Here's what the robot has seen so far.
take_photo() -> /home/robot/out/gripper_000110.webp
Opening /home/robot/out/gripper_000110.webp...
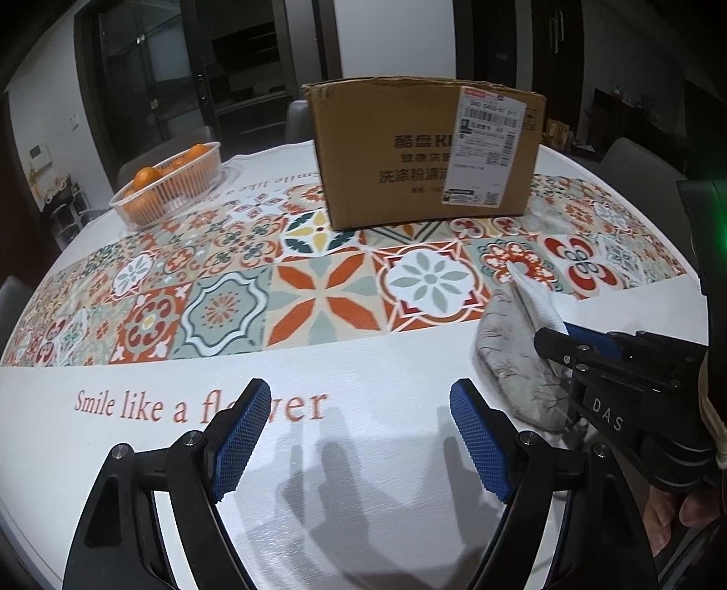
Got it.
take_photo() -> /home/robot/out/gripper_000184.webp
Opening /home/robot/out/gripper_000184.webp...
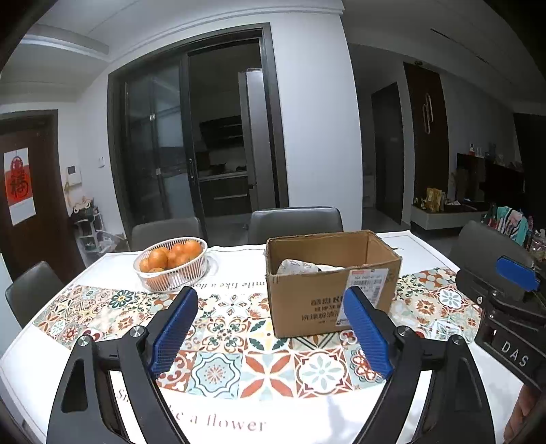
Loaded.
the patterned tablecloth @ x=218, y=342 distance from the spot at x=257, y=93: 167.4 cm
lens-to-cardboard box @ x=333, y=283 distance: 31.2 cm
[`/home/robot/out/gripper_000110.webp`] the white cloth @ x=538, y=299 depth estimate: 15.4 cm
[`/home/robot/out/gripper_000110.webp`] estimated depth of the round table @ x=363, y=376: 17.1 cm
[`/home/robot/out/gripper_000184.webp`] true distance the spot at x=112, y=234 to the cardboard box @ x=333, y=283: 215.0 cm
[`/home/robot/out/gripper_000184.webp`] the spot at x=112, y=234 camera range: 166.4 cm
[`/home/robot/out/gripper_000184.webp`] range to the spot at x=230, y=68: 234.2 cm
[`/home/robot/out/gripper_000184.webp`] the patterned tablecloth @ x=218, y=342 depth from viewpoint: 36.6 cm
